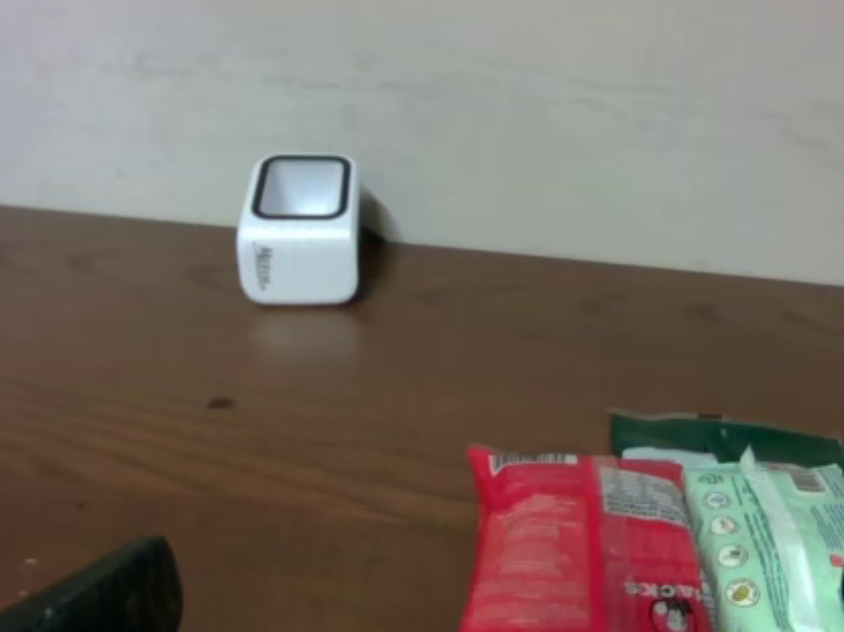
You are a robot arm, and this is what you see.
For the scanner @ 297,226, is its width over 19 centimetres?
No.

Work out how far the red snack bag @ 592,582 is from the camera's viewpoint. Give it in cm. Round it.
About 25 centimetres.

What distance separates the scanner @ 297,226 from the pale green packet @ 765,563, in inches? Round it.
About 15 inches.

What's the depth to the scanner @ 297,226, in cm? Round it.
About 48 centimetres.

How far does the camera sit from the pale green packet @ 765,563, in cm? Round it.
About 27 centimetres.

